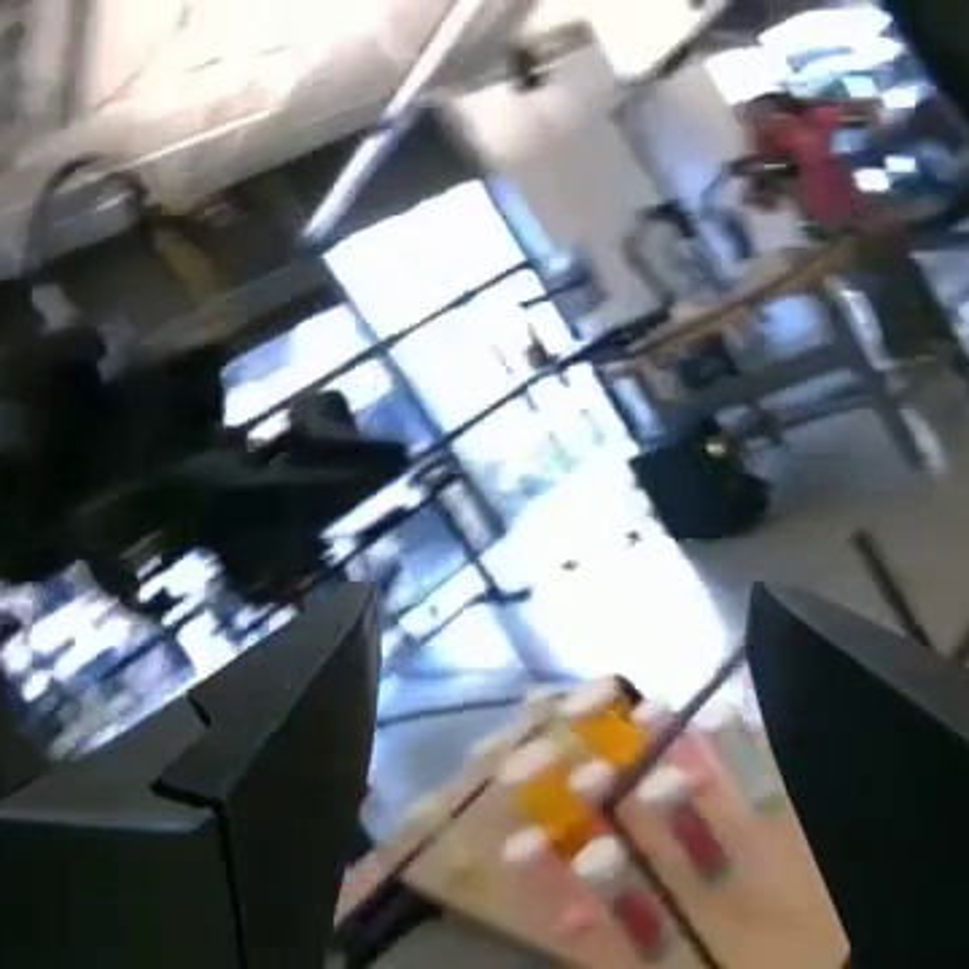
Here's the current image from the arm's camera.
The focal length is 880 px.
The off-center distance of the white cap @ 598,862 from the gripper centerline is 4 cm to the right.
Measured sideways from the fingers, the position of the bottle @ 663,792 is 8 cm to the right.
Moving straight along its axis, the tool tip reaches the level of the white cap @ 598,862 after 27 cm.
